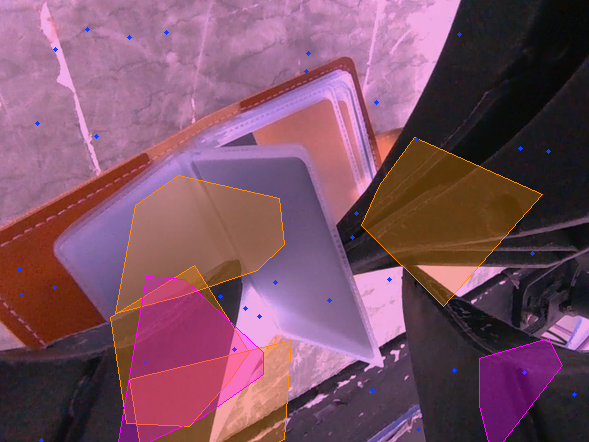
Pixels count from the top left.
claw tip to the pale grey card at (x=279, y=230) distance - 1.0 inches
